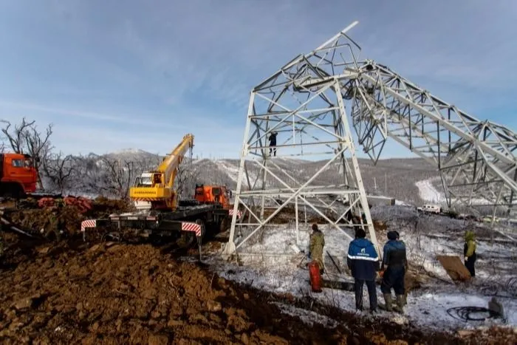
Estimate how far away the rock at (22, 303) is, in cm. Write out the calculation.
Edges: (14, 305), (33, 301)
Actual size: about 28.1 cm
Size in pixels = sqrt((33 - 14)^2 + (305 - 301)^2) = 19 px
Focal length: about 300 px
Depth = focal length * actual size / size in pixels = 300 * 28.1 / 19 = 443.7 cm
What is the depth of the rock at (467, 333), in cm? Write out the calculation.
Edges: (456, 334), (476, 331)
Actual size: about 30.8 cm
Size in pixels = sqrt((476 - 456)^2 + (334 - 331)^2) = 20 px
Depth = focal length * actual size / size in pixels = 300 * 30.8 / 20 = 462.0 cm
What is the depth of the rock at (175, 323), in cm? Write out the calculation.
Edges: (167, 322), (182, 323)
Actual size: about 19.3 cm
Size in pixels = sqrt((182 - 167)^2 + (323 - 322)^2) = 15 px
Depth = focal length * actual size / size in pixels = 300 * 19.3 / 15 = 386.0 cm
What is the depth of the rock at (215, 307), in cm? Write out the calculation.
Edges: (207, 306), (221, 306)
Actual size: about 21.9 cm
Size in pixels = 221 - 207 = 14 px
Depth = focal length * actual size / size in pixels = 300 * 21.9 / 14 = 469.3 cm
